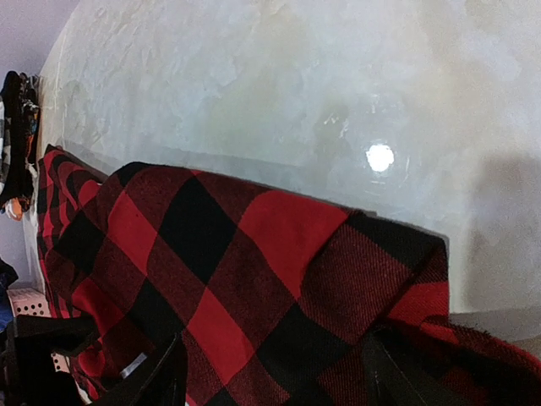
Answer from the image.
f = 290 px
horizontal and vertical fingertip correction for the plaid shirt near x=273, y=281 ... Left: 0.000 metres; up: 0.016 metres.
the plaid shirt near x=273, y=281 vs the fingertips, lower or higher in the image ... Higher.
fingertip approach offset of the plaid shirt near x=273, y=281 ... 0.021 metres.
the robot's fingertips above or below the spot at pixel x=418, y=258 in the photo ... Below.
